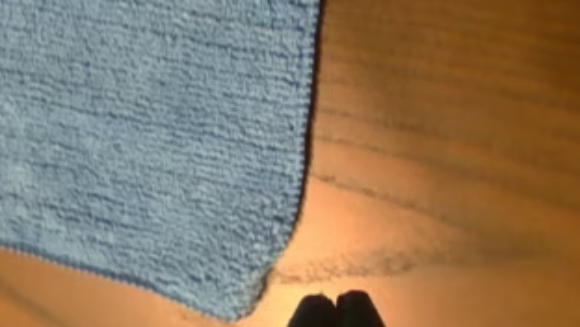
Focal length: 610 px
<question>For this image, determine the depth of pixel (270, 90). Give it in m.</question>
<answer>Somewhere near 0.178 metres.</answer>
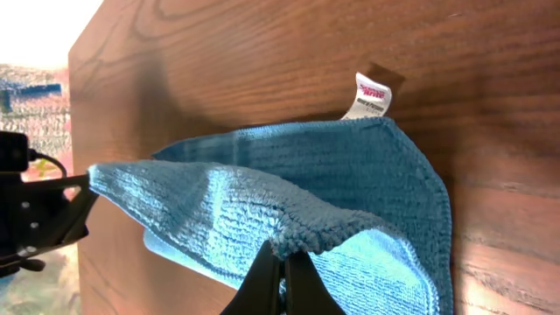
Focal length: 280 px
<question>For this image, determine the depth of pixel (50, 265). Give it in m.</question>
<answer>Somewhere near 0.971 metres.</answer>
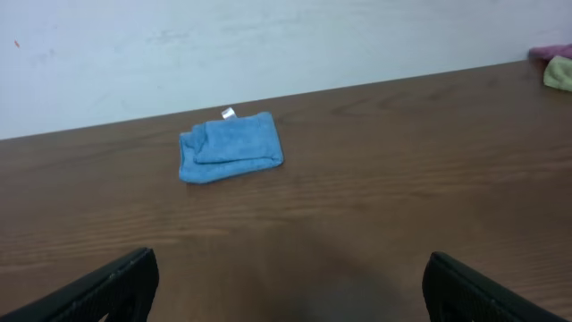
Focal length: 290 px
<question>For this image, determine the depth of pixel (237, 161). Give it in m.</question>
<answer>Somewhere near 0.446 metres.</answer>
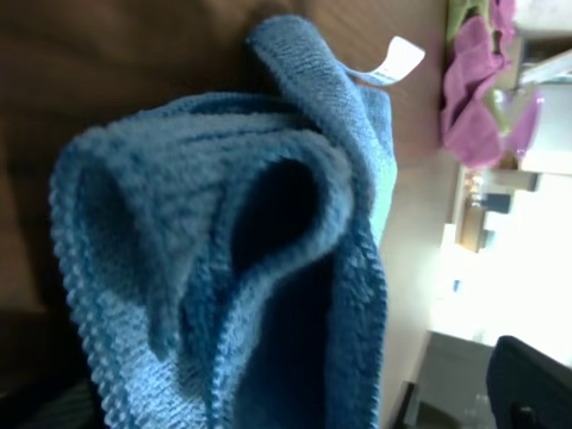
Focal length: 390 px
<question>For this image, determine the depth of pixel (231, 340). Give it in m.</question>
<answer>Somewhere near 0.066 metres.</answer>
